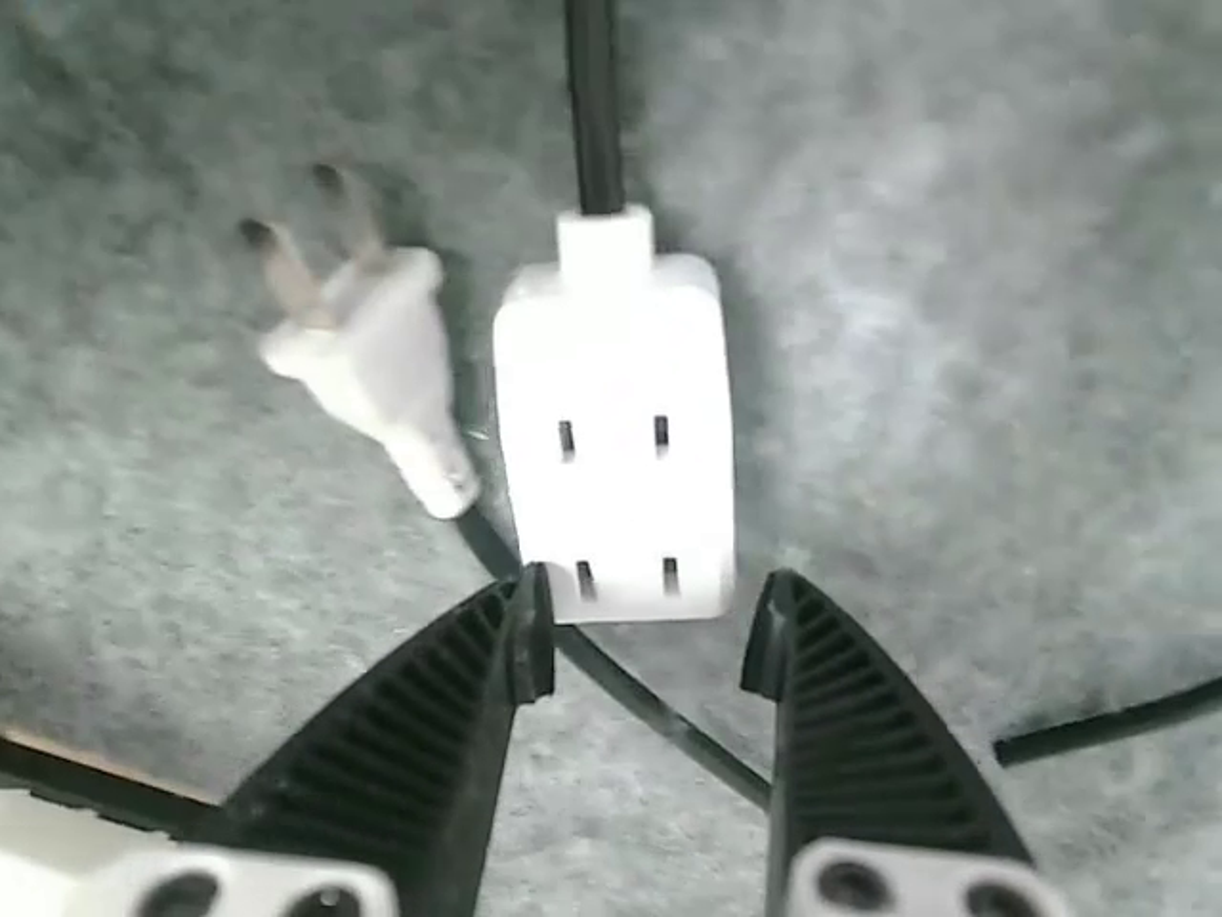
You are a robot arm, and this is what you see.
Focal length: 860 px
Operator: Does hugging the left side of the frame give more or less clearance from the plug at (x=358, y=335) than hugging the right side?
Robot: less
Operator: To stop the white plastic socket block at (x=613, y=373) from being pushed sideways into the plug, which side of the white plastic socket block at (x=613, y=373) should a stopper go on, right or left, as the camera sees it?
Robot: left
